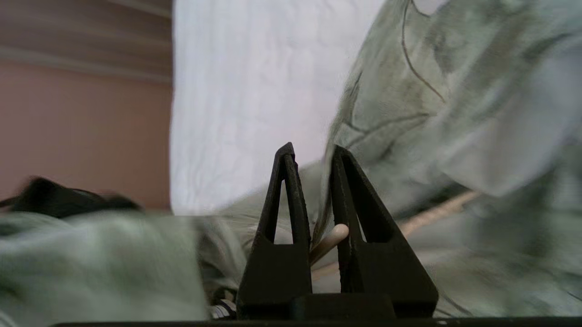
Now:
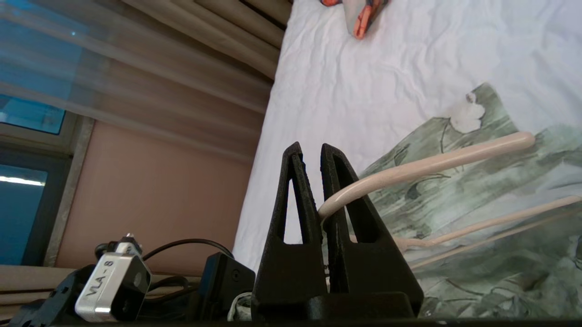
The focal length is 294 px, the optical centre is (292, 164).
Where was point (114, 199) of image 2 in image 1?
[17, 151]
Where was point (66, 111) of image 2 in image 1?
out of view
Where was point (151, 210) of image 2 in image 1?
[71, 156]
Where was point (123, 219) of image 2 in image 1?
[39, 172]
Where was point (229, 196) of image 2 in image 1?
[166, 127]
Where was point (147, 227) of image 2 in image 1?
[73, 176]
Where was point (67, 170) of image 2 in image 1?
out of view
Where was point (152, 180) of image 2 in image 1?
[60, 121]
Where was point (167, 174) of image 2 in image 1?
[79, 112]
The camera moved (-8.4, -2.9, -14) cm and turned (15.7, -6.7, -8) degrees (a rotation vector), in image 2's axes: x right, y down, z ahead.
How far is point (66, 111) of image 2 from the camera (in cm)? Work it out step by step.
In image 1: out of view, so can't triangulate
Depth ≈ 122.4 cm
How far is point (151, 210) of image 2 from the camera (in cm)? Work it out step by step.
In image 1: (71, 156)
Lens distortion: small
With the camera's turn undone = (71, 156) rotated by (-15.7, 6.7, 8) degrees = (115, 208)
Parallax in x = 115 − 151 = -36 px
Pixels from centre = 115 − 292 = -177 px
Depth = (focal length × move right − pixels from centre × move ahead) ÷ parallax = (294 × (-8.4) − (-177) × (-14)) ÷ (-36) = (-2469.6 − 2478) ÷ (-36) = -4947.6 ÷ (-36) = 137.4 cm
